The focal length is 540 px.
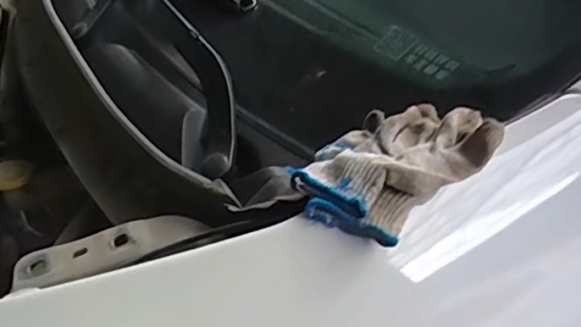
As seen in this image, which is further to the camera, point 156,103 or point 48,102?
point 48,102

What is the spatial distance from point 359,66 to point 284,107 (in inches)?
3.72

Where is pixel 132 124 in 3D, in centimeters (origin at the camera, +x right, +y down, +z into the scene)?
(-17.4, -4.3, 60.2)

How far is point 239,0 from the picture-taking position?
0.734 m

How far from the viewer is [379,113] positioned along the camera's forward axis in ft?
1.725

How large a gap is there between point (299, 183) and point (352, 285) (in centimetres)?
46.6

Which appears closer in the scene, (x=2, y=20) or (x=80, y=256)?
(x=80, y=256)

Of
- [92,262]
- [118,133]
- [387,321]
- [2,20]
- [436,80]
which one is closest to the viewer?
[92,262]

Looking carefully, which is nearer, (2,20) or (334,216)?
(334,216)

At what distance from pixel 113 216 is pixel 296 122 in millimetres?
228

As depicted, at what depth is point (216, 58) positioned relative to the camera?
621 millimetres

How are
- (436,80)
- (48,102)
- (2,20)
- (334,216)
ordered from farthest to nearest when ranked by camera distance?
1. (2,20)
2. (48,102)
3. (436,80)
4. (334,216)

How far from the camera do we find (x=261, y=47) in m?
0.661

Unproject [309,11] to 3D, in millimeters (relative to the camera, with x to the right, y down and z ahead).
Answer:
(27, -212, 760)

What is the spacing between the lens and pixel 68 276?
487mm

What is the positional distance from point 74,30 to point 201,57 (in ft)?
1.034

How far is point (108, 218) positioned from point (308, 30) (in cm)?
32.2

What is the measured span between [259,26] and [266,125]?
16.0 cm

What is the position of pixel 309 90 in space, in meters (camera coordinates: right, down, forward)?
(0.021, -0.081, 0.601)

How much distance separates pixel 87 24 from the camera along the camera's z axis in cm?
84.9

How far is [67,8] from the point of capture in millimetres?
940

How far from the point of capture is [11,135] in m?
0.846

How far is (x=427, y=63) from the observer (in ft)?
1.841
